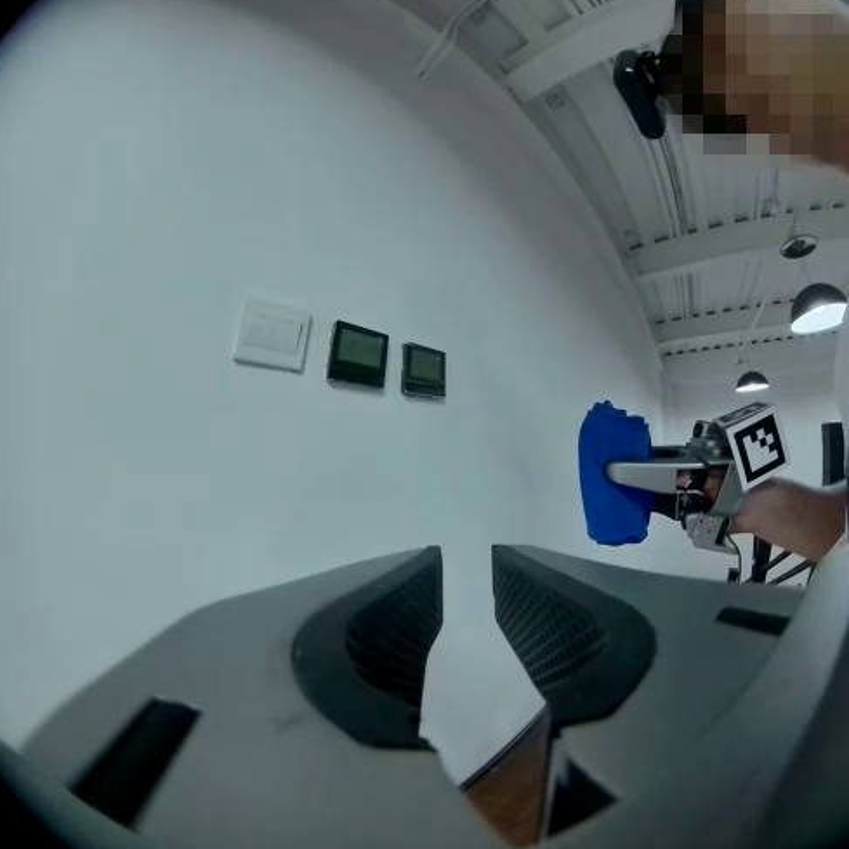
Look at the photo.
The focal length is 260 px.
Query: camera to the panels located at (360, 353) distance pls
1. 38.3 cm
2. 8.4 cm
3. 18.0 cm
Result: 1
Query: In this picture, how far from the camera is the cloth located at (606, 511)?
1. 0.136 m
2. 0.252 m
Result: 2
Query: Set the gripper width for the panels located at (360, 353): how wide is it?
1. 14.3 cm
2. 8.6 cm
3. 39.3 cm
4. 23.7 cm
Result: 2
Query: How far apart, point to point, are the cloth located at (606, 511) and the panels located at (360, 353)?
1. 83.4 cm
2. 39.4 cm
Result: 2
